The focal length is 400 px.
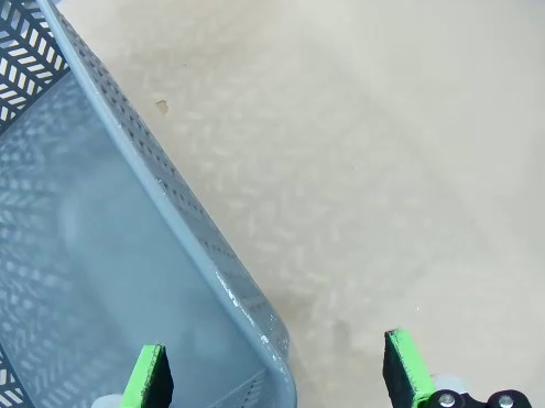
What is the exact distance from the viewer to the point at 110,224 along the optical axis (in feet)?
0.86

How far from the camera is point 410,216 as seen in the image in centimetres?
24.4

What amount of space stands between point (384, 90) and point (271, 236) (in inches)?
5.03

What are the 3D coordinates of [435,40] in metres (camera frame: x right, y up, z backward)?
(0.123, 0.124, -0.266)

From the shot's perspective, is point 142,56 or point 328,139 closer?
point 328,139

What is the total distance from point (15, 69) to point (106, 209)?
13.7cm

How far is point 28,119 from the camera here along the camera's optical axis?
29.1cm

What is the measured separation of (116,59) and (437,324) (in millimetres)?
311

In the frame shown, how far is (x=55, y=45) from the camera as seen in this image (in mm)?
260

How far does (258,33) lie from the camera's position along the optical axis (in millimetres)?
283

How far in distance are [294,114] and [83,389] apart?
0.814ft

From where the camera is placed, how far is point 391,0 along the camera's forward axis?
277 millimetres

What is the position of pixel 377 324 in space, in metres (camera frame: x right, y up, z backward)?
(0.065, -0.074, -0.233)

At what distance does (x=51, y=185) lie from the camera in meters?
0.28

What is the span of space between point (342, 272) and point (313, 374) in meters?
0.07

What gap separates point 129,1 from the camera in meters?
0.31

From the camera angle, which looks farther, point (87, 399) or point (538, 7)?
point (538, 7)

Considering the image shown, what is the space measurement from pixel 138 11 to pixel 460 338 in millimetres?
354

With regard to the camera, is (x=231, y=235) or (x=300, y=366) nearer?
(x=300, y=366)

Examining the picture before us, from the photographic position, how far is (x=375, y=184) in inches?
9.87

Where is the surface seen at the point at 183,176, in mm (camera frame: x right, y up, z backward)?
(-61, 19, -267)
